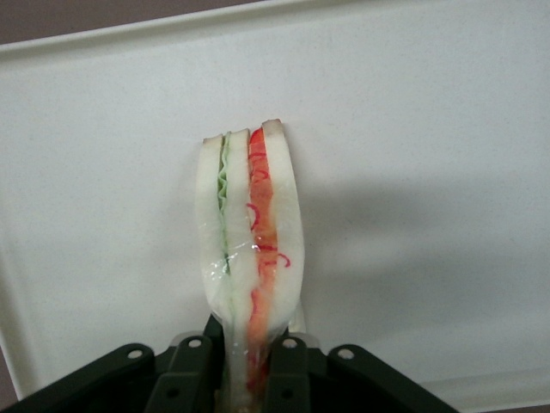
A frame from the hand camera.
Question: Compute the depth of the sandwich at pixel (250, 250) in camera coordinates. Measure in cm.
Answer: 14 centimetres.

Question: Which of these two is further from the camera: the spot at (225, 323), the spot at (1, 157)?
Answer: The spot at (1, 157).

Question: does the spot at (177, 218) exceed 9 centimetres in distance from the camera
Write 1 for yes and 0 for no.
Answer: 1

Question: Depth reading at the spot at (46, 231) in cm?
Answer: 21 centimetres.

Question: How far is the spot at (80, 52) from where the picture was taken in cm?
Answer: 19 centimetres.

